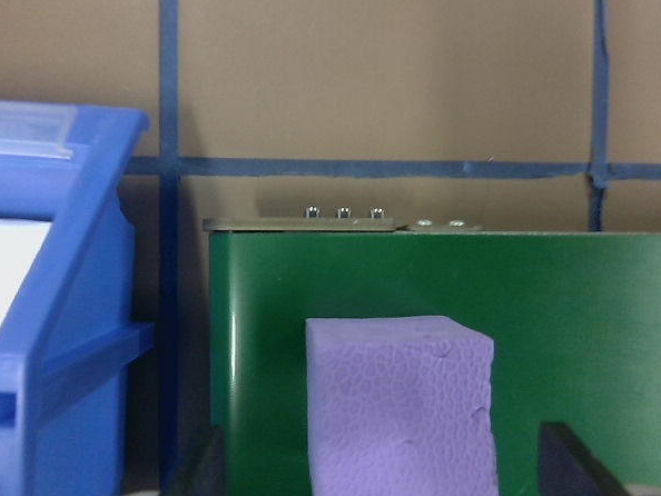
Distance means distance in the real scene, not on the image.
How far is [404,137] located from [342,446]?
6.98 inches

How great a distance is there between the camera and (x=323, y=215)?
11.29 inches

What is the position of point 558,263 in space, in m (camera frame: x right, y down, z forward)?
(0.099, 0.007, 0.223)

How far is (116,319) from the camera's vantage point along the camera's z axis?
24.7cm

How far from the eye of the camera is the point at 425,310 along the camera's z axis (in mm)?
220

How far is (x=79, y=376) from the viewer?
186 millimetres

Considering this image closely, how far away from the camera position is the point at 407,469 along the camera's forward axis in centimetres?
17.4

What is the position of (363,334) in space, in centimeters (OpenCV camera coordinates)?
(1.2, 3.2, 18.9)

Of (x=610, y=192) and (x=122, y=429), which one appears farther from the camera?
(x=610, y=192)

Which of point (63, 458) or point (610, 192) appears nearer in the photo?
point (63, 458)

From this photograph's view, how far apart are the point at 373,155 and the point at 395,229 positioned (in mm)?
79

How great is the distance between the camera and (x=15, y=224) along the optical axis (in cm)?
24.8

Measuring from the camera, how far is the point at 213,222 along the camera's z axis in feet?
0.710

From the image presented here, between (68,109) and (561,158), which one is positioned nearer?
(68,109)

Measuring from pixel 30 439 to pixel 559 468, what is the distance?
0.144 meters

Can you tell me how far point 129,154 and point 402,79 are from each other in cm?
15.2

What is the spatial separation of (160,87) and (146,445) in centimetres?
19.6

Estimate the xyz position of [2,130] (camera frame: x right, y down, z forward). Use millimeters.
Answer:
(-138, -49, 219)

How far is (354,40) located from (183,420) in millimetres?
230

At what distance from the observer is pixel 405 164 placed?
289 mm

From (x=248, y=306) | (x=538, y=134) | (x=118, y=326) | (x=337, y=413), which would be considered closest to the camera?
(x=337, y=413)

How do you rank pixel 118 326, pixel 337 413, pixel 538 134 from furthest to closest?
pixel 538 134
pixel 118 326
pixel 337 413

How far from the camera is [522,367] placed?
0.731ft
